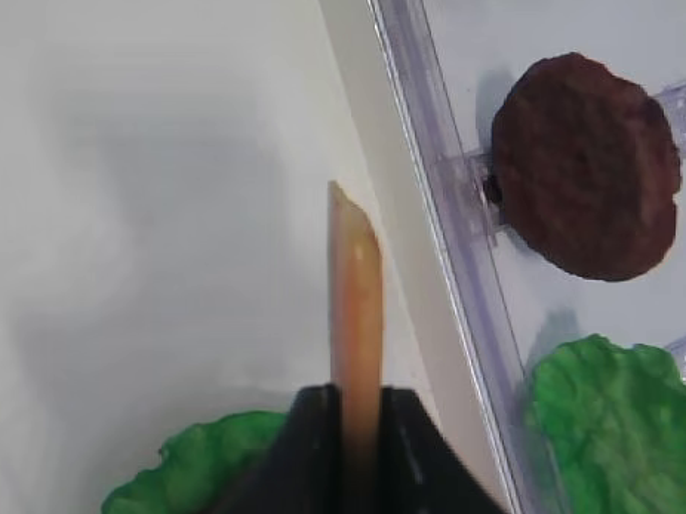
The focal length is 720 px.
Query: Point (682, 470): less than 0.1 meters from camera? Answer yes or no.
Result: no
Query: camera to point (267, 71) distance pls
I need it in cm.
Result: Its depth is about 28.0 centimeters.
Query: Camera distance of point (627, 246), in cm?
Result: Estimated at 25.8 centimeters.
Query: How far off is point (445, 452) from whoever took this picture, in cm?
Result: Maybe 9.4 centimeters.
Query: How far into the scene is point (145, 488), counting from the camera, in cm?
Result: Approximately 24.8 centimeters.
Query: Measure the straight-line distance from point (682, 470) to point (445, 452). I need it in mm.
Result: Somewhere around 231 millimeters.
